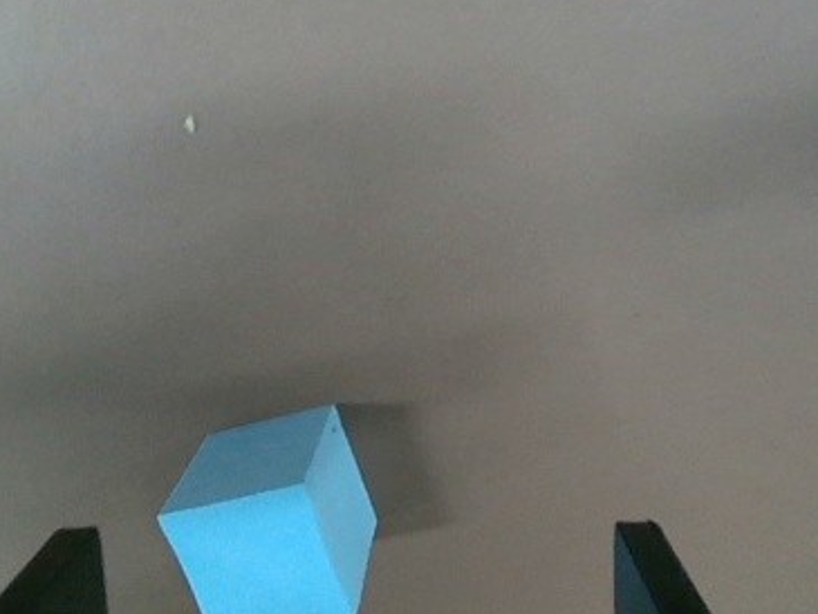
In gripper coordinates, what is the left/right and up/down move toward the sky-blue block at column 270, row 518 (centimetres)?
4.0 centimetres left, 5.9 centimetres down
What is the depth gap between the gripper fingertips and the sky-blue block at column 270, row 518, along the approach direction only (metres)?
Around 0.135 metres
